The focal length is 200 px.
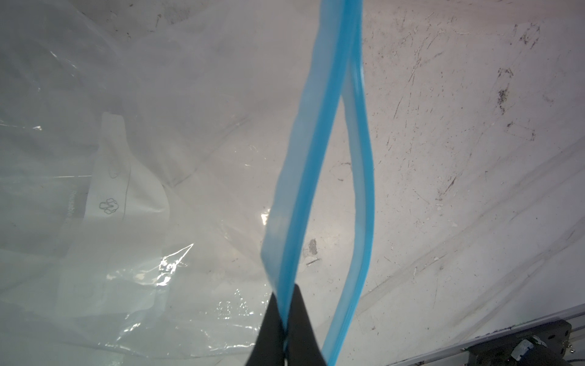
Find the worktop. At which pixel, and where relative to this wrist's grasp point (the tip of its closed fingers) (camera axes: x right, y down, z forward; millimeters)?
[474, 127], offset (222, -109, 148)

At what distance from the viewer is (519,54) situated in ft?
0.775

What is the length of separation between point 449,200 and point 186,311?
0.325 meters

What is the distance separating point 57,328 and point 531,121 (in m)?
0.560

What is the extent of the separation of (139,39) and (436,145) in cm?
30.4

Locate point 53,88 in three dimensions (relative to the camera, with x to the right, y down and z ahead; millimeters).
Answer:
(-179, -66, 158)

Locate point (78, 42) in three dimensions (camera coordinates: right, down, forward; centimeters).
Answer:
(-15.9, -9.7, 15.6)

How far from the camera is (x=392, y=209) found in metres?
0.240

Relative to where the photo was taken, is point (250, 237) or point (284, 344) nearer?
point (284, 344)

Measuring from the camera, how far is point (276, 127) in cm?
19.6

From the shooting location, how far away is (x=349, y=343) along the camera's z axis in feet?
0.870

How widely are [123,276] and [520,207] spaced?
0.483 meters

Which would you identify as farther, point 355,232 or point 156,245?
point 355,232

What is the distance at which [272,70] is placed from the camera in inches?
7.34

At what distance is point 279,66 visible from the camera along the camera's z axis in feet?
0.613

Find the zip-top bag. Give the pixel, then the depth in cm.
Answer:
(142,95), 17.0 cm

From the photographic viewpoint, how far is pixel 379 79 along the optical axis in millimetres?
208

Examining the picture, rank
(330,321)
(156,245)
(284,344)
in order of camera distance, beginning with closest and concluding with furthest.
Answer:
1. (284,344)
2. (156,245)
3. (330,321)

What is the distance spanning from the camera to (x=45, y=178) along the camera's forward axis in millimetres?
167
